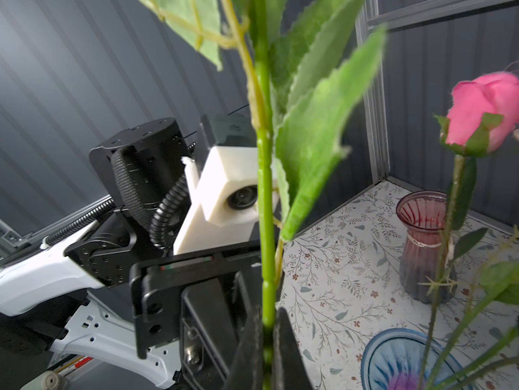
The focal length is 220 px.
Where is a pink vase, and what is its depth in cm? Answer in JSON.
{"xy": [420, 210], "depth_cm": 42.7}
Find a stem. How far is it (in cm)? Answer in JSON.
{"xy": [458, 169], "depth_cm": 19.2}
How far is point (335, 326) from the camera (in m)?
0.502
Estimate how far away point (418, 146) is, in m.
0.681
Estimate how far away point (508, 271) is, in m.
0.174
